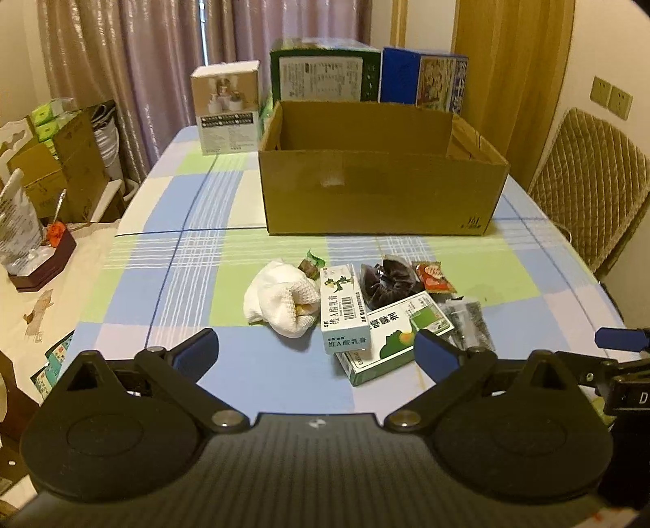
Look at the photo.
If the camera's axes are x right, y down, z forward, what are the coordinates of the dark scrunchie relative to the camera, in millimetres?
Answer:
(79, 27, 334)
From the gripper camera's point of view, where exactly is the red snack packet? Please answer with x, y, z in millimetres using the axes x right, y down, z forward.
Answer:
(138, 24, 344)
